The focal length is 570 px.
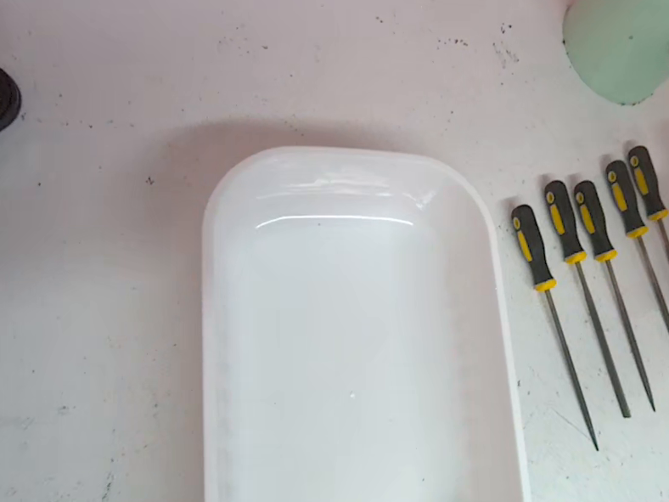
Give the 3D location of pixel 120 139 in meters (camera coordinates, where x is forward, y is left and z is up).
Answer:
(0.384, 0.121, 0.062)

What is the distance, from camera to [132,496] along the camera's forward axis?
329 millimetres

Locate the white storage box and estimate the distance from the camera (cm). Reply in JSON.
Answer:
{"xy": [362, 401], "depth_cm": 35.9}

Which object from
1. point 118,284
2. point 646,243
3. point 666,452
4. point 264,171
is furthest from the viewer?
point 646,243

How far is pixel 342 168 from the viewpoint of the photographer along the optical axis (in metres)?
0.35

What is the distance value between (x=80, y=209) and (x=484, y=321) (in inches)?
9.56

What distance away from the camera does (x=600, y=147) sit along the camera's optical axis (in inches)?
17.82

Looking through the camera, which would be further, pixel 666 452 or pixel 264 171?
pixel 666 452

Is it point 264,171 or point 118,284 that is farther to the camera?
point 118,284

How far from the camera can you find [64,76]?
0.39 m

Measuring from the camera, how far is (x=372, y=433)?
0.35 meters

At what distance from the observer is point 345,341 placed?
0.37 meters

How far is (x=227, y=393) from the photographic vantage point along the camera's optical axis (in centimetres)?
33.2

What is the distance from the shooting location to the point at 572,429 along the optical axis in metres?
0.38

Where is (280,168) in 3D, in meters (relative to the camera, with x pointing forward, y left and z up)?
(0.337, 0.026, 0.043)

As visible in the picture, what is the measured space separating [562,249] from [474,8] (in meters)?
0.20

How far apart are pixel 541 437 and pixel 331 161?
0.23m

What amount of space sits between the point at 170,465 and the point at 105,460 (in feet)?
0.10
